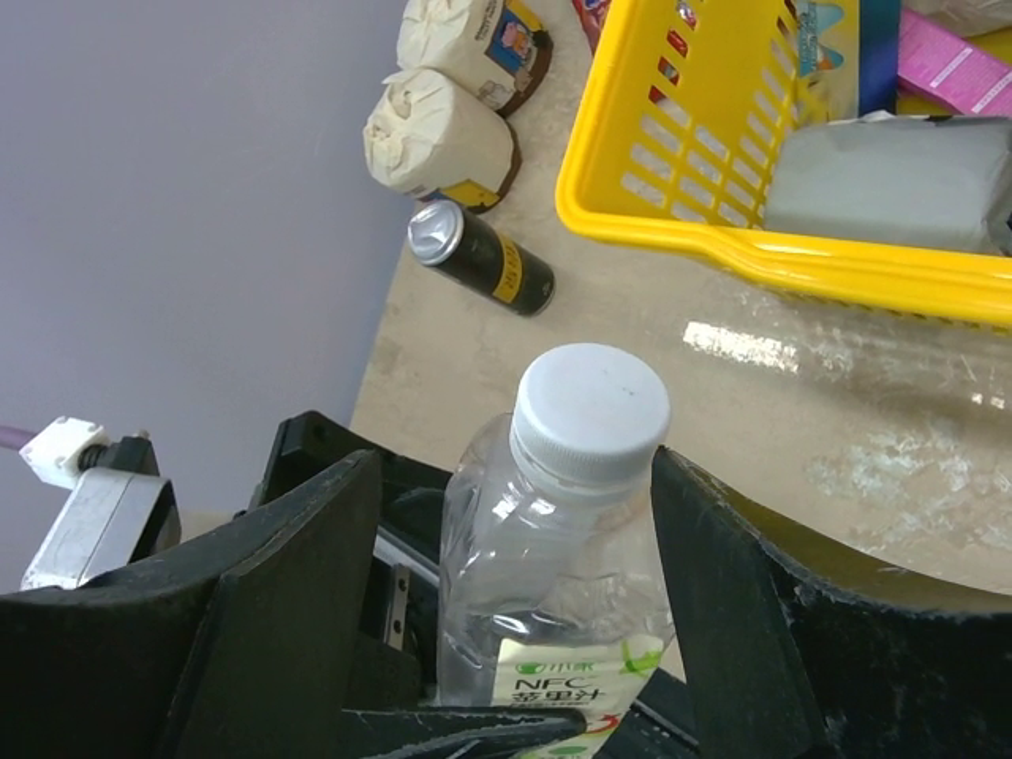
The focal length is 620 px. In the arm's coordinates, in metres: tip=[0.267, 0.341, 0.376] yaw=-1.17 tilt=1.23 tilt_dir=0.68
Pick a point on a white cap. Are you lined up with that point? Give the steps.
White cap: at (592, 415)
Spot straight below the gripper: (541, 468)
Offset right in the image ~ 0.010 m
Offset up in the image ~ 0.014 m
Image right, in the arm's axes = (cos(yaw), sin(yaw)) = (cos(-1.17), sin(-1.17)) = (0.390, -0.921)
Image up, in the arm's axes = (-sin(yaw), cos(yaw)) = (0.921, 0.390)
Move = offset right * image right + offset up * image up = 0.010 * (0.390, -0.921) + 0.014 * (0.921, 0.390) = (0.017, -0.004) m
New position = tip + move = (0.267, 0.341) + (0.017, -0.004) = (0.284, 0.337) m
Length of the move = sqrt(0.017**2 + (-0.004)**2) = 0.017 m
Lined up (within 0.02 m)? 0.017 < 0.02, so yes
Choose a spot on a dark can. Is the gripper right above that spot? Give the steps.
Dark can: at (451, 241)
Spot straight below the gripper: (541, 468)
Offset right in the image ~ -0.220 m
Offset up in the image ~ 0.214 m
Image right, in the arm's axes = (cos(yaw), sin(yaw)) = (cos(-1.17), sin(-1.17)) = (0.390, -0.921)
Image up, in the arm's axes = (-sin(yaw), cos(yaw)) = (0.921, 0.390)
Move = offset right * image right + offset up * image up = -0.220 * (0.390, -0.921) + 0.214 * (0.921, 0.390) = (0.111, 0.286) m
New position = tip + move = (0.267, 0.341) + (0.111, 0.286) = (0.378, 0.627) m
Length of the move = sqrt(0.111**2 + 0.286**2) = 0.307 m
Lined up (within 0.02 m)? 0.307 >= 0.02, so no
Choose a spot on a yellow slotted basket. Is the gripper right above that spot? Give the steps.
Yellow slotted basket: at (644, 151)
Spot straight below the gripper: (541, 468)
Offset right in the image ~ -0.031 m (measured parallel to the ground, though from here the point appears right of the landing spot)
Offset up in the image ~ 0.185 m
Image right, in the arm's axes = (cos(yaw), sin(yaw)) = (cos(-1.17), sin(-1.17)) = (0.390, -0.921)
Image up, in the arm's axes = (-sin(yaw), cos(yaw)) = (0.921, 0.390)
Move = offset right * image right + offset up * image up = -0.031 * (0.390, -0.921) + 0.185 * (0.921, 0.390) = (0.158, 0.101) m
New position = tip + move = (0.267, 0.341) + (0.158, 0.101) = (0.425, 0.442) m
Length of the move = sqrt(0.158**2 + 0.101**2) = 0.188 m
Lined up (within 0.02 m)? 0.188 >= 0.02, so no
